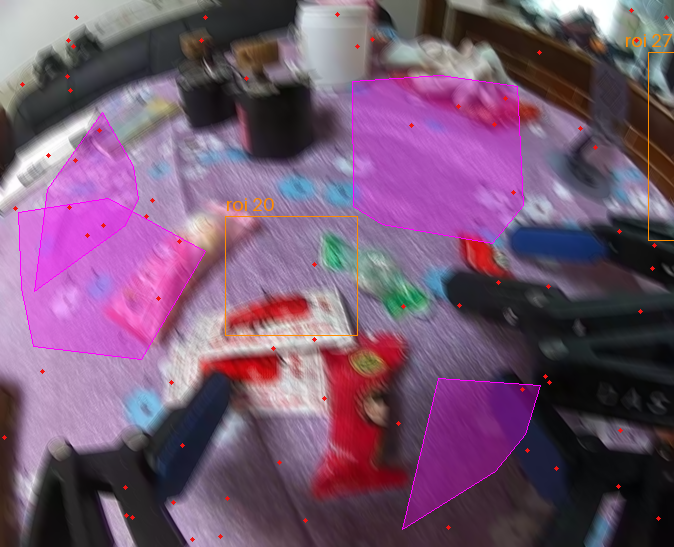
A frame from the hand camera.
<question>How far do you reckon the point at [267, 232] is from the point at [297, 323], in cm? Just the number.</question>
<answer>7.5</answer>
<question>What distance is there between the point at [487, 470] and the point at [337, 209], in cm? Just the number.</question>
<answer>16.7</answer>
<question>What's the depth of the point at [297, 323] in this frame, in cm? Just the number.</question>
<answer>12.7</answer>
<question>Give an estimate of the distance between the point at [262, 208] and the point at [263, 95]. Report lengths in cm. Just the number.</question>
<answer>7.9</answer>
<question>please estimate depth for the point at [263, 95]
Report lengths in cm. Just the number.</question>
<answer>18.4</answer>
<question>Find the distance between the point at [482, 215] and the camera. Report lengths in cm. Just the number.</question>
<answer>19.3</answer>
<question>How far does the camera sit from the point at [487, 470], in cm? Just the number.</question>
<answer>10.2</answer>
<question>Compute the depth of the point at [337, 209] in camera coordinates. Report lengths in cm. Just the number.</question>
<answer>19.5</answer>
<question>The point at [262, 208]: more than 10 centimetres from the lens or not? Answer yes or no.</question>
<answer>Yes.</answer>
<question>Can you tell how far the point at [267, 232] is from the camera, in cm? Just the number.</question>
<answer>18.2</answer>
